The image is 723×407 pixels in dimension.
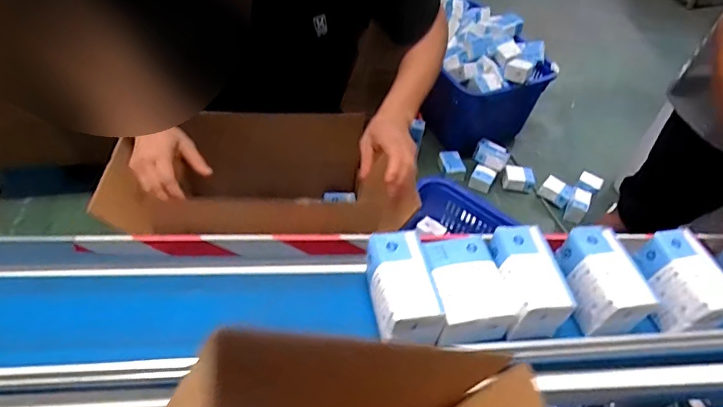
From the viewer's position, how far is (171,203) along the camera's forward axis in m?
0.67

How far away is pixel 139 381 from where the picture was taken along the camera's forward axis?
497 millimetres

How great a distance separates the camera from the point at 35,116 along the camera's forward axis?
1.53m

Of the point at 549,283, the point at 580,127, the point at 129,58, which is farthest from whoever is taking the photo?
the point at 580,127

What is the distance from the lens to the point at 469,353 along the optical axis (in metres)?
0.54

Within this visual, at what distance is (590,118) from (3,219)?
247.9 cm

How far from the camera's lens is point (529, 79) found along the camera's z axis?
5.879ft

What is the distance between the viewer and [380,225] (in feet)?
2.25

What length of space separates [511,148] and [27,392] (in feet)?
6.40

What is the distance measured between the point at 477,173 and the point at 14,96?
162.9 cm

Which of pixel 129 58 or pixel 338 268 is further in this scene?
pixel 129 58

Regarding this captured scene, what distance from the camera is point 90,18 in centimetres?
142.8

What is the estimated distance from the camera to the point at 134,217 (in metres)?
0.65

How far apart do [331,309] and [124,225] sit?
1.032ft

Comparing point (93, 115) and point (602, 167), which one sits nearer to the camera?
point (93, 115)

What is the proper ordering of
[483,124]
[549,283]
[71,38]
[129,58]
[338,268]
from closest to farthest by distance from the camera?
[549,283]
[338,268]
[71,38]
[129,58]
[483,124]

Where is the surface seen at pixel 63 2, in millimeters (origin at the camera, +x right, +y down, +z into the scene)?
(-851, -574, 1350)

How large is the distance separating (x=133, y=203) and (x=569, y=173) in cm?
186.8

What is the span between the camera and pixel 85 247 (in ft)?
1.88

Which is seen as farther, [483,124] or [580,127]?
[580,127]

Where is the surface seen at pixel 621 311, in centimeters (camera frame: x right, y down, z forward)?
(31.2, 13.0, 56.8)

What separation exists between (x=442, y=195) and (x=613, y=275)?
910mm

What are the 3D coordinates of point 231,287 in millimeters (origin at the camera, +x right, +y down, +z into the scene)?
(-181, 117, 660)
